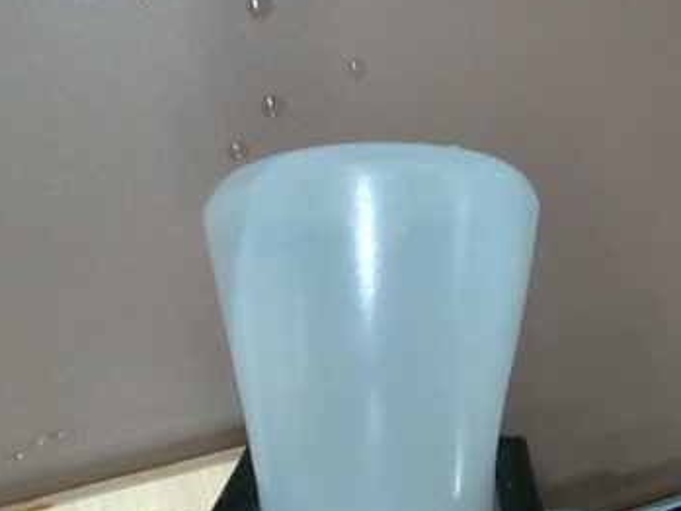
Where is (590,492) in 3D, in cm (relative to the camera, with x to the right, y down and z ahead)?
(14.5, 13.7, 43.2)

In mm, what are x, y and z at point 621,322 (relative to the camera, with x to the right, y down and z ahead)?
(157, 38, 411)

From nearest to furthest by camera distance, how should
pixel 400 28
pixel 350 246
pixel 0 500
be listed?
pixel 350 246
pixel 400 28
pixel 0 500

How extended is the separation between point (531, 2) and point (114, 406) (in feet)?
0.93

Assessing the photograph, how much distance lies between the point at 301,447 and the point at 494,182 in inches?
2.32

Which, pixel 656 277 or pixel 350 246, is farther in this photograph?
pixel 656 277

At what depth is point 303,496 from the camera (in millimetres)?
135

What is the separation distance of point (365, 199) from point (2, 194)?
27.0 cm

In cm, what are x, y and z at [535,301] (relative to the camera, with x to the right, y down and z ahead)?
(10.5, 2.5, 40.0)

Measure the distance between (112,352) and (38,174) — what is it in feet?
0.29

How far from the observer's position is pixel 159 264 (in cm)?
37.0

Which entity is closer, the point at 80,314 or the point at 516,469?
the point at 516,469

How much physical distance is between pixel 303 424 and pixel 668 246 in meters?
0.33

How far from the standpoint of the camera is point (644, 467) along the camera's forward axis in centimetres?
43.4

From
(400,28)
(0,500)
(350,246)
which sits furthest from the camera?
(0,500)

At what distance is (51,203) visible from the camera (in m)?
0.36

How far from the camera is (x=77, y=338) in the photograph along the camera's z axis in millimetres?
373

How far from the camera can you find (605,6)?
0.37 metres

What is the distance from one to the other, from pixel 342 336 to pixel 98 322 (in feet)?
0.87

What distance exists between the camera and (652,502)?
0.44 m

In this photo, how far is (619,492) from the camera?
435mm

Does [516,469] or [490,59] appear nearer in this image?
[516,469]

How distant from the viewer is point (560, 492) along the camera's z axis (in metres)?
0.43
